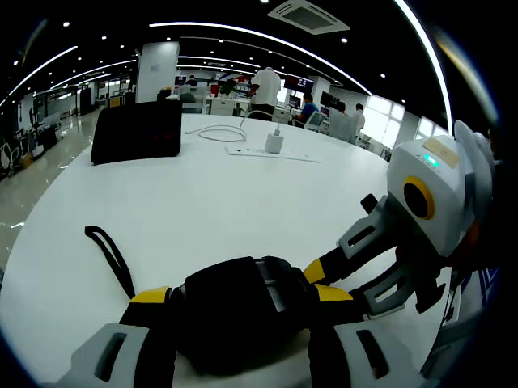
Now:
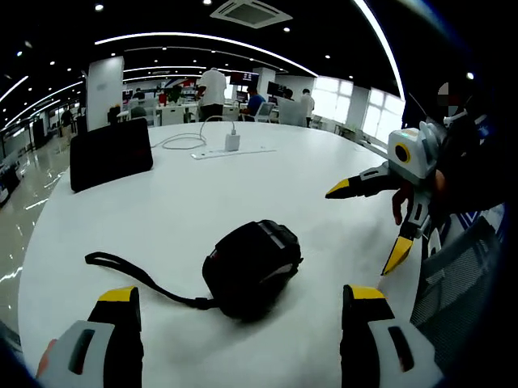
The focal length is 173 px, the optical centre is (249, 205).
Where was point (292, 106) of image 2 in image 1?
[343, 120]
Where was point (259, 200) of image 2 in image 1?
[286, 215]
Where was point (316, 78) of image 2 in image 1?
[369, 96]
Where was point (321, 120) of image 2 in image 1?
[369, 141]
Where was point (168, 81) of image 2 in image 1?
[223, 74]
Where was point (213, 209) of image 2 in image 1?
[229, 214]
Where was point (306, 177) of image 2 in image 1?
[345, 198]
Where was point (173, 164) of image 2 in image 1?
[203, 154]
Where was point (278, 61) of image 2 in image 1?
[334, 71]
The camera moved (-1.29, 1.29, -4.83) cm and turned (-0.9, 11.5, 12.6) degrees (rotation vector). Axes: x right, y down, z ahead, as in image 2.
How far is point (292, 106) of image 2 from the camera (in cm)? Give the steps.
Match in image 1: (343, 120)
Lens distortion: too large to triangulate
Depth by eye ≈ 162.0 cm
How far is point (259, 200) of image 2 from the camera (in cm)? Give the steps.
Match in image 1: (286, 215)
Lens distortion: small
With the camera's turn undone = (286, 215) rotated by (0.9, -11.5, -12.6) degrees = (252, 208)
Disparity in y = 208 - 200 = 8 px, too small to triangulate
Depth by eye ≈ 31.8 cm
